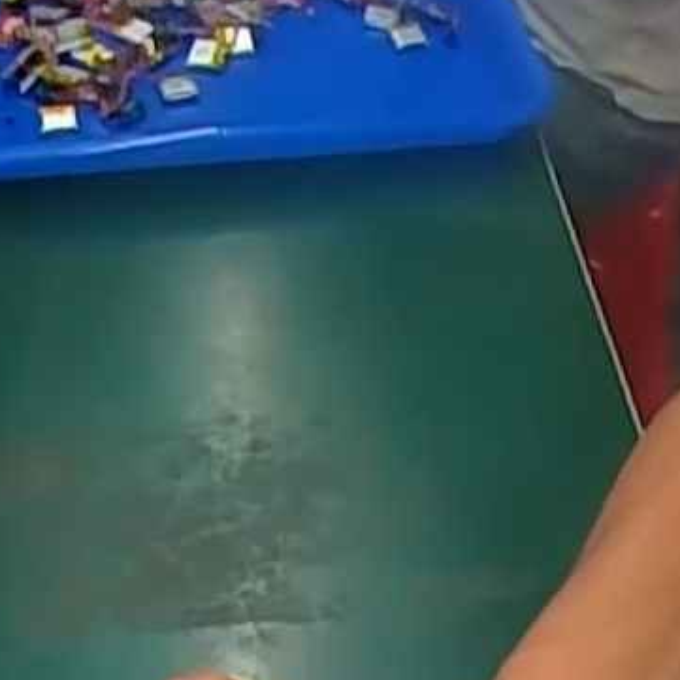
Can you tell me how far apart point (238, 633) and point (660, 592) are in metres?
0.144

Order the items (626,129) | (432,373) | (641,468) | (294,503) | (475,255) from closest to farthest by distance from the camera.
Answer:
1. (641,468)
2. (294,503)
3. (432,373)
4. (475,255)
5. (626,129)

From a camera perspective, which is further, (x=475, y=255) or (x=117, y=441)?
(x=475, y=255)

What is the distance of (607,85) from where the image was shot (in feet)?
3.354

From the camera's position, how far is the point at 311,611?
0.425m

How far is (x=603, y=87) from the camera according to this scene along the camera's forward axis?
1021 millimetres

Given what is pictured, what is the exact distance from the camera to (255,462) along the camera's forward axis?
47.7cm

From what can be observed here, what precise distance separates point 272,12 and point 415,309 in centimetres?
24.6

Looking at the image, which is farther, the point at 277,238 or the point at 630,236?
the point at 630,236

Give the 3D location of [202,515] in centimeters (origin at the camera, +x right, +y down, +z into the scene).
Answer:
(-5.2, 6.6, 45.6)

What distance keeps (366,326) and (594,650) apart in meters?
0.240

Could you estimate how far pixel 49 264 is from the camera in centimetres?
57.6

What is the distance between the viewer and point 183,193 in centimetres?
62.7

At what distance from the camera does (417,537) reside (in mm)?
455

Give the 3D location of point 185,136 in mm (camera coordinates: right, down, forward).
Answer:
(-74, -97, 589)

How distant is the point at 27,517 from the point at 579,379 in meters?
0.236

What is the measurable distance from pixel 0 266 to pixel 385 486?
0.223 m

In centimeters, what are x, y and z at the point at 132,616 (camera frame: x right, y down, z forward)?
(-7.3, 9.8, 42.2)

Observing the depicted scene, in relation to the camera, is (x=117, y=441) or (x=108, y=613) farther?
(x=117, y=441)

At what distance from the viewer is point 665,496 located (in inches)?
15.45

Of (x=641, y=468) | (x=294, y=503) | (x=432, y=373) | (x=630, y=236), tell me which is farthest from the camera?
(x=630, y=236)

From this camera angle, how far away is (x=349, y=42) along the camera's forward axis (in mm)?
692
